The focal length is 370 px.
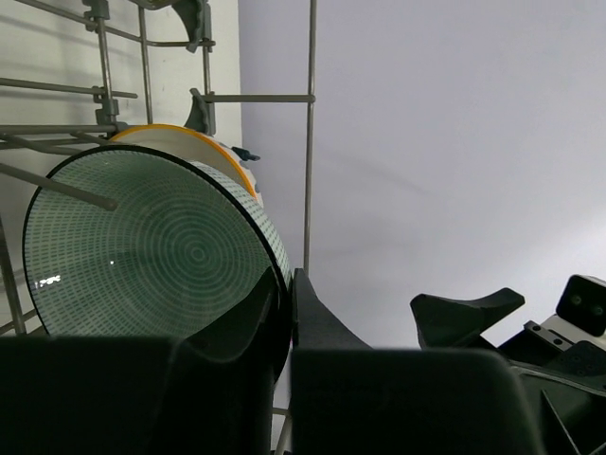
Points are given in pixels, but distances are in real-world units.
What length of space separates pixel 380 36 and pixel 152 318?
549 millimetres

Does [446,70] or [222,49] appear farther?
[446,70]

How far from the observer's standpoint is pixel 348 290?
0.674m

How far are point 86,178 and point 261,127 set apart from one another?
0.507 meters

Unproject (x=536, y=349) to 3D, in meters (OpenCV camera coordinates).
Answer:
(0.199, 0.101, 0.311)

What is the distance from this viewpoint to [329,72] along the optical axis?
23.14 inches

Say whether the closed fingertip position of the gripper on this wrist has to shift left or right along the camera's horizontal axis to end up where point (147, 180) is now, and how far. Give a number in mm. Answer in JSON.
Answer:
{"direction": "left", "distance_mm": 56}

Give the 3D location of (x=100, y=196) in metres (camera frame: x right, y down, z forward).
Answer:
(-0.080, -0.013, 0.146)

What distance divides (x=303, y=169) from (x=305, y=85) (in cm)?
13.4

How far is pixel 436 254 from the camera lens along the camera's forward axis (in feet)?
2.073

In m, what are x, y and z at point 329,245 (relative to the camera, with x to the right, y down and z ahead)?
(0.048, 0.027, 0.658)

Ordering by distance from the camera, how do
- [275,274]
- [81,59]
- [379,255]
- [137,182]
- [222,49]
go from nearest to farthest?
1. [275,274]
2. [137,182]
3. [81,59]
4. [222,49]
5. [379,255]

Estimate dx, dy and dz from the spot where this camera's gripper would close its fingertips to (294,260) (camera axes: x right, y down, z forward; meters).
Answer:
(-0.006, 0.037, 0.525)

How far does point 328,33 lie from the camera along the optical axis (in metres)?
0.575

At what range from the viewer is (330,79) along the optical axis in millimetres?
590

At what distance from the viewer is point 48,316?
0.511ft

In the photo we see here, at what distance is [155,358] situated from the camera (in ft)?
0.107

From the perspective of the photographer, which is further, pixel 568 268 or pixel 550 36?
pixel 568 268

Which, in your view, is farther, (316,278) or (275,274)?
(316,278)

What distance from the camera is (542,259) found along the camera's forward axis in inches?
23.91

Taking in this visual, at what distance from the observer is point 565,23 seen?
20.47 inches

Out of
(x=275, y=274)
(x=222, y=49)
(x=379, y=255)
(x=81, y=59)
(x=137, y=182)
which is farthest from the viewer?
(x=379, y=255)

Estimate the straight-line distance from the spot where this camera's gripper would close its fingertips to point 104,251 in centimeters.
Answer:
8.6

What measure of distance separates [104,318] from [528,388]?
0.226 m

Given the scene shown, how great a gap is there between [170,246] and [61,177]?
0.176ft

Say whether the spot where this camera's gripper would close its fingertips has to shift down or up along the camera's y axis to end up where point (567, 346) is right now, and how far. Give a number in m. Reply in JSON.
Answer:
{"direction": "down", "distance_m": 0.075}

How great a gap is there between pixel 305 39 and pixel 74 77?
42.3 cm
